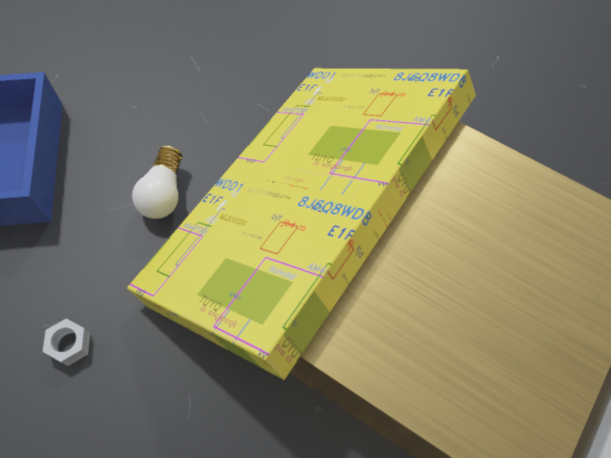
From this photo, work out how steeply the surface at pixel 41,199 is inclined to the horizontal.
About 90 degrees.
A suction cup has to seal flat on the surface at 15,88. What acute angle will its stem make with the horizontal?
About 0 degrees.
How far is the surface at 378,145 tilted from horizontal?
About 32 degrees.
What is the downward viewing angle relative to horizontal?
About 64 degrees.
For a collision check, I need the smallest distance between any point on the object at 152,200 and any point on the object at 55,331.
About 5.7 centimetres.
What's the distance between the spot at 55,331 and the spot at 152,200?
About 6.9 centimetres.
